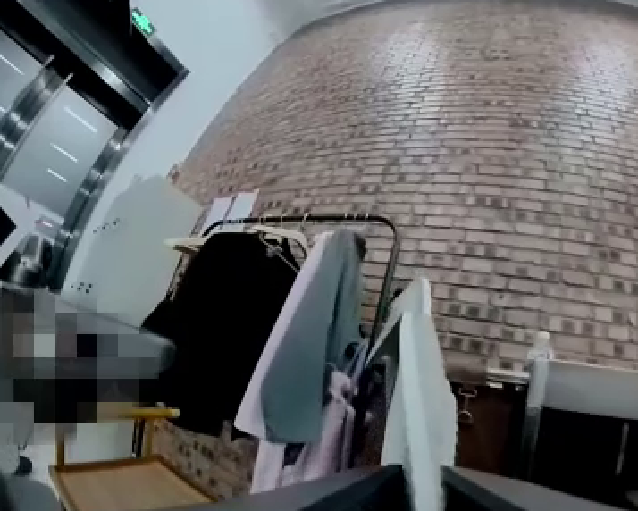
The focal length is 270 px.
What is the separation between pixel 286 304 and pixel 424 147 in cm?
111.6

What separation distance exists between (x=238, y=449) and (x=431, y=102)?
82.56 inches

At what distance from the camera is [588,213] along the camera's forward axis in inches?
28.85

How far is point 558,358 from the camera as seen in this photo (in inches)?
22.42

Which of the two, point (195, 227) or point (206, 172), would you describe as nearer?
point (195, 227)

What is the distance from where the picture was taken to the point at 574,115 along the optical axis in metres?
0.995

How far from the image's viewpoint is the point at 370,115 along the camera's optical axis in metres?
1.675

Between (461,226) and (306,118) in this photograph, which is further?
(306,118)

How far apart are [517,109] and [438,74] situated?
0.691 meters

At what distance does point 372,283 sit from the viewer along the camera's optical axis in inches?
42.14

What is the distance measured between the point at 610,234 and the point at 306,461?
4.195 ft

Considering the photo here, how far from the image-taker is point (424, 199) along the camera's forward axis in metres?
1.144

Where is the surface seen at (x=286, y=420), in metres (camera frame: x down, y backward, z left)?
(0.311, -0.480, 0.081)

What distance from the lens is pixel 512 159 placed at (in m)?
1.029

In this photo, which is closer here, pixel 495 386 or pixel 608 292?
pixel 495 386

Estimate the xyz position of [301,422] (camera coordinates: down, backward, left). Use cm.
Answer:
(31.6, -47.6, 5.3)

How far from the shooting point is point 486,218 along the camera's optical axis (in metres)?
0.945

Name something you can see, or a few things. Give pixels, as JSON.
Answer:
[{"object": "slipper", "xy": [419, 410]}]
